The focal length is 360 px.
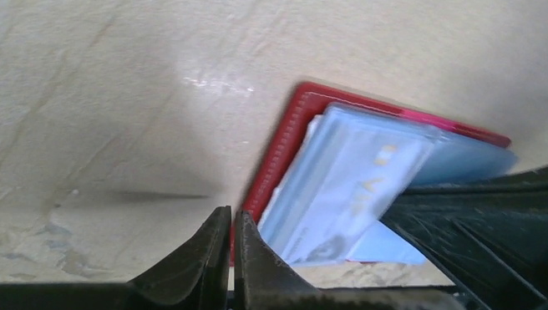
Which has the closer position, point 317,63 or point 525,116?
point 317,63

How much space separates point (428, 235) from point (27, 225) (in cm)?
18.1

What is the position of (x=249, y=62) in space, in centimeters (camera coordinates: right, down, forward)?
(-0.9, -3.3, 12.7)

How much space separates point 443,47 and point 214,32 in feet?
0.349

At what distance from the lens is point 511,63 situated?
0.625ft

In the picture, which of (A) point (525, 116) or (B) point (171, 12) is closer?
(B) point (171, 12)

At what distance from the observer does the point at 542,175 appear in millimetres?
176

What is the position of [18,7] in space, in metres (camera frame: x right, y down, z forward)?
(-0.067, -0.039, 0.089)

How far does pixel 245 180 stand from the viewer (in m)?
0.159

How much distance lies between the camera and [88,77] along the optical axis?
10.6 centimetres

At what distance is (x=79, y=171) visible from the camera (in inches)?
4.83

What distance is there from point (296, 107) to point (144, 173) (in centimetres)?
6.5

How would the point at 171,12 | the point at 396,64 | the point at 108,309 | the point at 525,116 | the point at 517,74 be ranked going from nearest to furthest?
1. the point at 108,309
2. the point at 171,12
3. the point at 396,64
4. the point at 517,74
5. the point at 525,116

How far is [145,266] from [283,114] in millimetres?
96

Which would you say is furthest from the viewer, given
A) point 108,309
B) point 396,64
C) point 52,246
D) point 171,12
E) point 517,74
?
point 517,74

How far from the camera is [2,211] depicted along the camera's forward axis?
0.389 ft

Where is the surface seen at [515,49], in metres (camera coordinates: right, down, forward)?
(0.121, -0.053, 0.186)

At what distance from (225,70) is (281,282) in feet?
0.251

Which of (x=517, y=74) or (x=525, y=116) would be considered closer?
(x=517, y=74)

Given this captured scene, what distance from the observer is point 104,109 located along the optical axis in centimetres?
11.4

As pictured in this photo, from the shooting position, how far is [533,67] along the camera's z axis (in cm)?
20.1

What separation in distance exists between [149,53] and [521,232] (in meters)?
0.173

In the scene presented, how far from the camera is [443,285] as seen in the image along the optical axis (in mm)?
340
